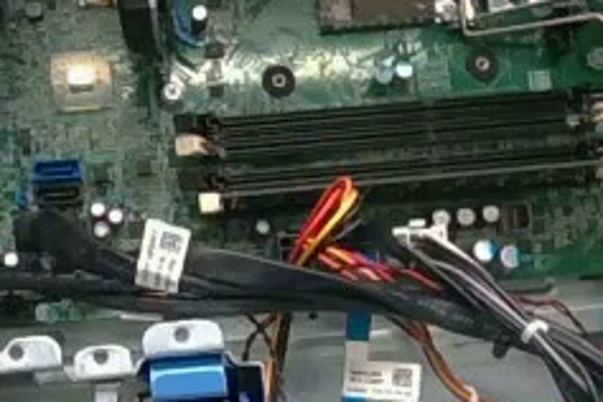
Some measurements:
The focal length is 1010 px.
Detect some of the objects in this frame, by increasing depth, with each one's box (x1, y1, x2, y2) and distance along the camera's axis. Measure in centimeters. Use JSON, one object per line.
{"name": "blue plastic latch", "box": [148, 354, 229, 402], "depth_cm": 21.6}
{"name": "metal drive bracket", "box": [142, 321, 224, 359], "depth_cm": 21.9}
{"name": "black RAM slot", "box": [176, 94, 588, 160], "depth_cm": 35.7}

